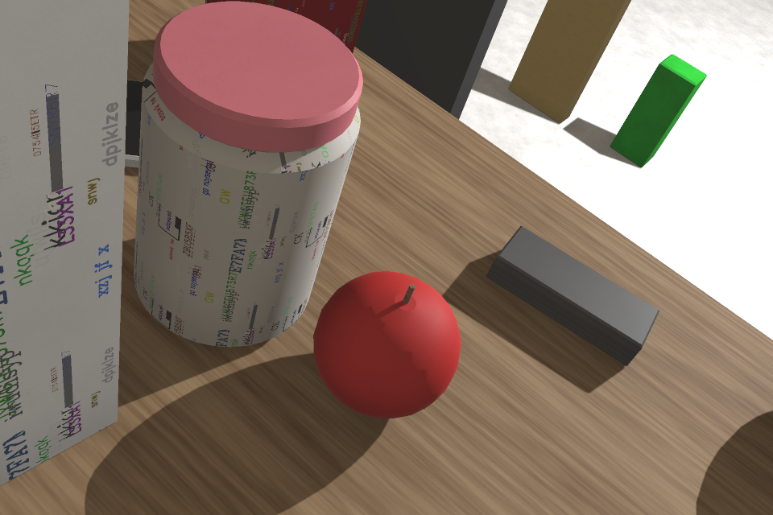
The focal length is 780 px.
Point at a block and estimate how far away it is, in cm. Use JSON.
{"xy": [573, 295], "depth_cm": 41.3}
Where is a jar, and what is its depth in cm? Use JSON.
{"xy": [240, 168], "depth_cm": 27.4}
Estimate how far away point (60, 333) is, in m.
0.25
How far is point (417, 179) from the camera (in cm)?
47.4
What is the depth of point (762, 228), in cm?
191.2
